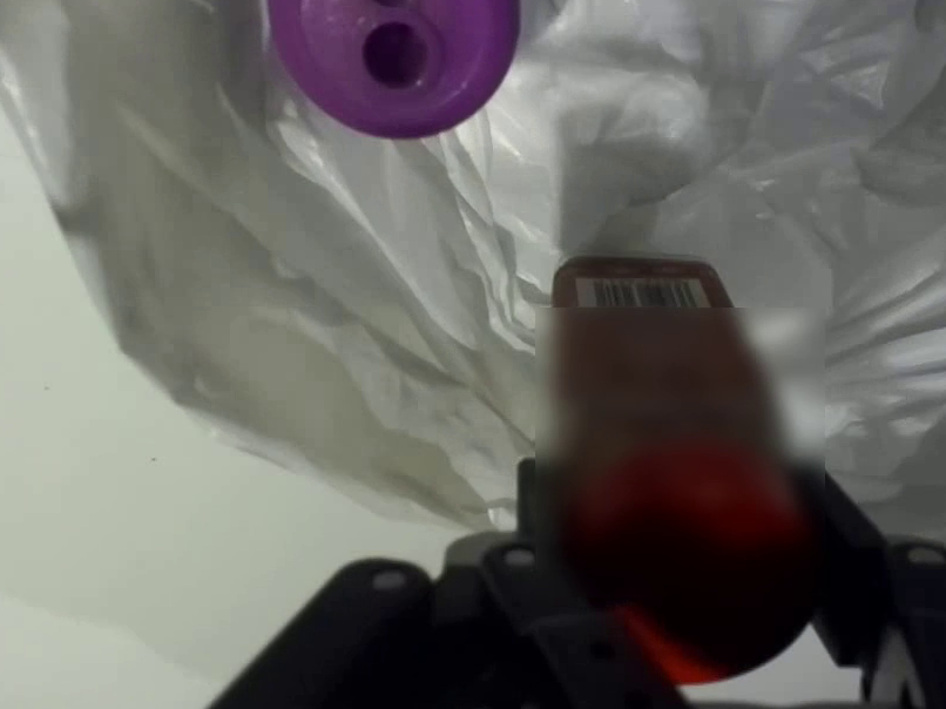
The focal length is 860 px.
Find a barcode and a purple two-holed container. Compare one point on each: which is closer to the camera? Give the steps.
Barcode: at (602, 292), depth ≈ 19.7 cm
Purple two-holed container: at (394, 36), depth ≈ 15.3 cm
Depths: 15.3 < 19.7
Closer to the camera: purple two-holed container
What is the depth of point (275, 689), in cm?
9.6
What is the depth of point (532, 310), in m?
0.23
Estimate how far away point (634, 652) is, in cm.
9.6
